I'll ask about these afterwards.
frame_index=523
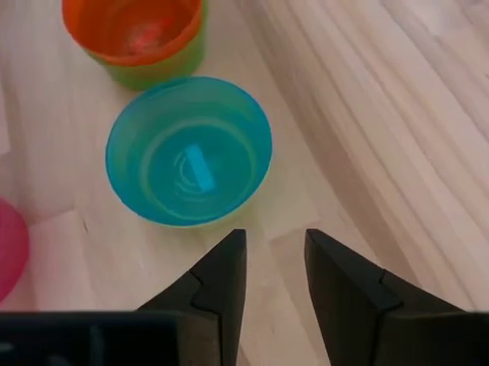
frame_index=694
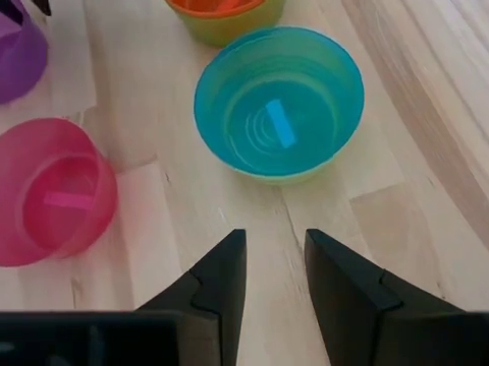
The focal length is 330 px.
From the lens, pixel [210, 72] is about 9.8 inches away.
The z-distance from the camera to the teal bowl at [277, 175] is 8.6 inches.
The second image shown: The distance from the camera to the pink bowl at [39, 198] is 11.5 inches.
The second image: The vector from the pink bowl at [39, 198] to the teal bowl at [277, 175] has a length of 8.5 inches.
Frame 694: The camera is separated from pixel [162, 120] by 11.9 inches.
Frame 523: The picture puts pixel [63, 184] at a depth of 11.3 inches.
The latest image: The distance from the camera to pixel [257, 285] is 9.5 inches.
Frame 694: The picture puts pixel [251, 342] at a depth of 9.1 inches.
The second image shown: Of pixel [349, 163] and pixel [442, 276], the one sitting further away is pixel [349, 163].
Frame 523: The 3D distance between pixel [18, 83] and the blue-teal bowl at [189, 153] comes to 7.9 inches.
